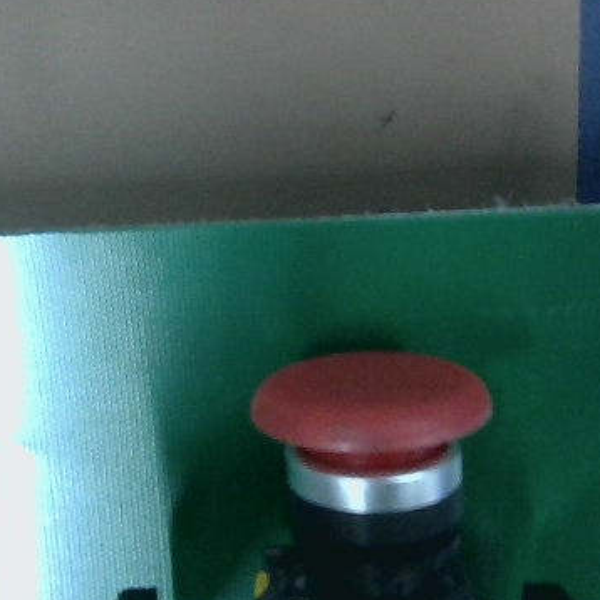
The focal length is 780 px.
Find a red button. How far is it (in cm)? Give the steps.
Location: (356, 409)
Edge pixels: (252, 410), (491, 410)
Size in the image = 491 − 252 = 239 px
Real size ≈ 4.2 cm
Depth = focal length × real size / size in the image = 780 × 4.2 / 239 = 13.7 cm
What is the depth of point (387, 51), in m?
0.21
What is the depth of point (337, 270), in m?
0.15
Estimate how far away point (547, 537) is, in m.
0.15
